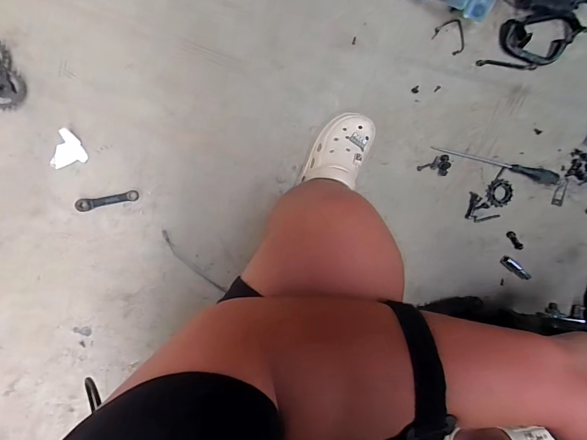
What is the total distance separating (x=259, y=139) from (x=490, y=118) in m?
0.52

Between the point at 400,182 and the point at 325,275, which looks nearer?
the point at 325,275

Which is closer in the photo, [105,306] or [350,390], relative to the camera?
[350,390]

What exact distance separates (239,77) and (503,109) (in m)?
0.59

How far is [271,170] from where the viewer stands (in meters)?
0.78

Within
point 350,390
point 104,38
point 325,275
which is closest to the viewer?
point 350,390

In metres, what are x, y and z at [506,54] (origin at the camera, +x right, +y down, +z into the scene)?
(0.470, -0.365, 0.779)

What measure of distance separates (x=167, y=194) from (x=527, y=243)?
0.87 m

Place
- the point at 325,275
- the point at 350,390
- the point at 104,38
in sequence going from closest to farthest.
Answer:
the point at 350,390 < the point at 325,275 < the point at 104,38

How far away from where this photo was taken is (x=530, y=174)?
0.81 m

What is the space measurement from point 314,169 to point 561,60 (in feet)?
2.00

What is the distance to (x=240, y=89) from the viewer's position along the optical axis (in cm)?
75.5

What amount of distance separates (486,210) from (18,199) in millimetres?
1038

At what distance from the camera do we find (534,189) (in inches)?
32.98

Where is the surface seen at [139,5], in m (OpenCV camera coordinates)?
(-0.316, -0.442, 0.725)

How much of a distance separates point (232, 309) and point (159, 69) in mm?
688

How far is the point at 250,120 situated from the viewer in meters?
0.77

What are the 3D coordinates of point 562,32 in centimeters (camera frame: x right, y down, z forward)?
(58.4, -40.7, 76.7)

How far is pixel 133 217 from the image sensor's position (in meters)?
0.77

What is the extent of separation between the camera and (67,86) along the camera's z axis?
736 mm

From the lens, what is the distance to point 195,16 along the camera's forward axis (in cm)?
72.0

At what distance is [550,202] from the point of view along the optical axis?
2.713ft
